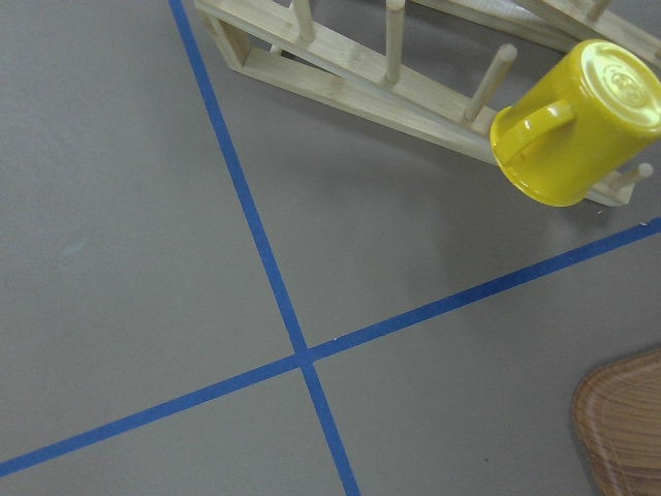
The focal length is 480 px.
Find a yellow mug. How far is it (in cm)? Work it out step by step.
Location: (573, 128)
Edges: (540, 80), (617, 168)
Size in the image = √((617 − 540)² + (168 − 80)²) = 117 px
True size ≈ 6.5 cm
Distance from the camera = focal length × true size / size in the image = 480 × 6.5 / 117 = 26.7 cm
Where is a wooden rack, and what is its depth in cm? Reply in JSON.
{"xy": [341, 51], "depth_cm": 29.9}
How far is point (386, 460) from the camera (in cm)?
34.4
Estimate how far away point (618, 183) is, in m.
0.322
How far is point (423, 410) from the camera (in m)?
0.345
